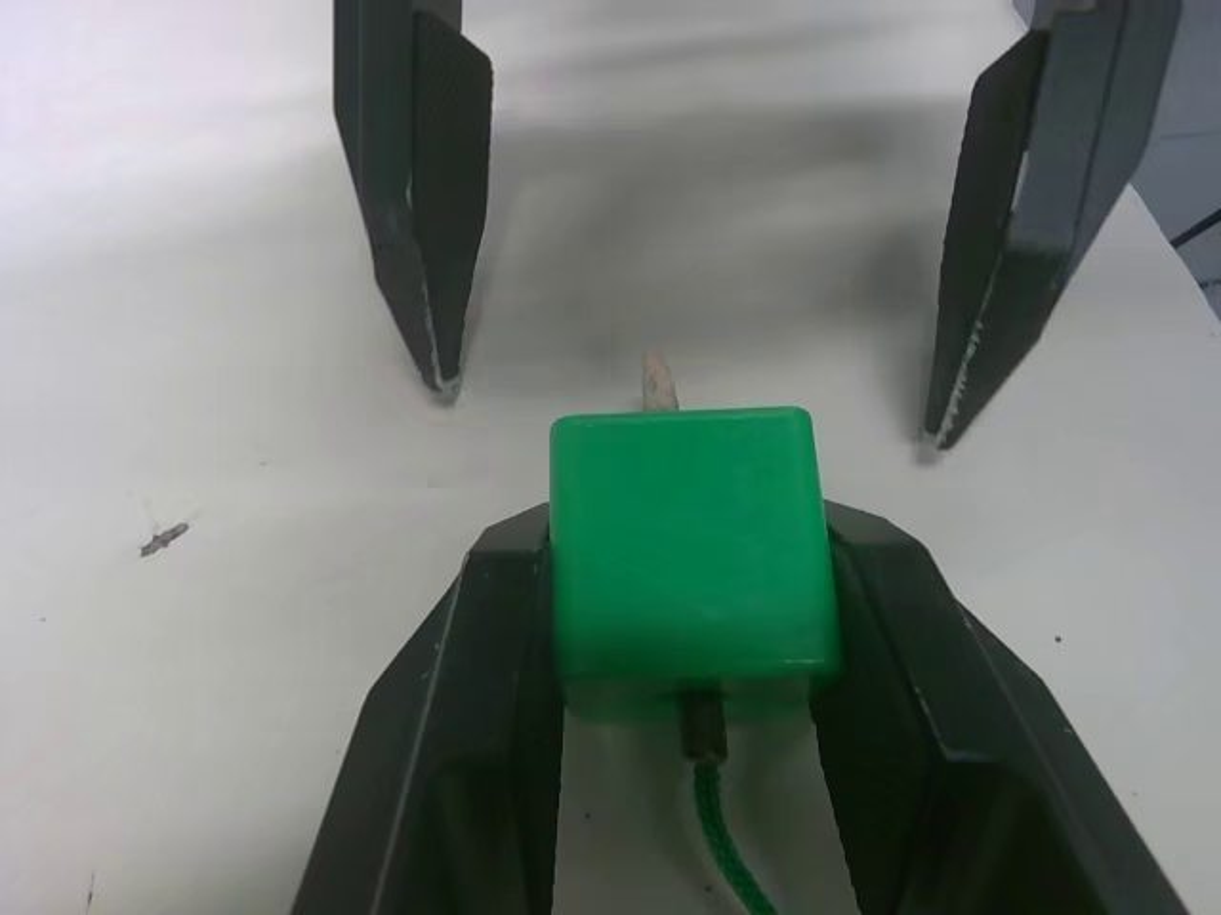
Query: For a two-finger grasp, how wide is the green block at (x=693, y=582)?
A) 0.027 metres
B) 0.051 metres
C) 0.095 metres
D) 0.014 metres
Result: A
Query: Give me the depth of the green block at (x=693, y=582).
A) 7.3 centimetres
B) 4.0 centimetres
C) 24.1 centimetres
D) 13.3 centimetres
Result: A
